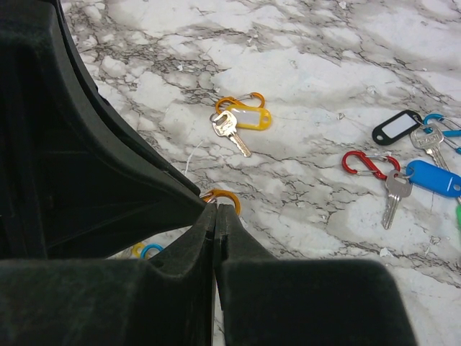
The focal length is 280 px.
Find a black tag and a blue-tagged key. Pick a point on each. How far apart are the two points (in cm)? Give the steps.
Black tag: at (402, 124), depth ≈ 26.8 cm
Blue-tagged key: at (426, 176), depth ≈ 24.6 cm
Gap across the image ≈ 5.0 cm
Depth gap = 26.8 − 24.6 = 2.2 cm
Distance = √(gap across the image² + depth gap²) = √(5.0² + 2.2²) = 5.5 cm
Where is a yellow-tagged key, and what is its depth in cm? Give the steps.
Position in the image: (252, 118)
Edges: (233, 115), (270, 120)
Size in pixels = √((270 − 233)² + (120 − 115)²) = 37 px
Real size ≈ 3.8 cm
Depth = focal length × real size / size in pixels = 280 × 3.8 / 37 = 28.8 cm
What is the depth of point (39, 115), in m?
0.074
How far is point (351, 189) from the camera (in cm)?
25.7
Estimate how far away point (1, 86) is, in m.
0.062
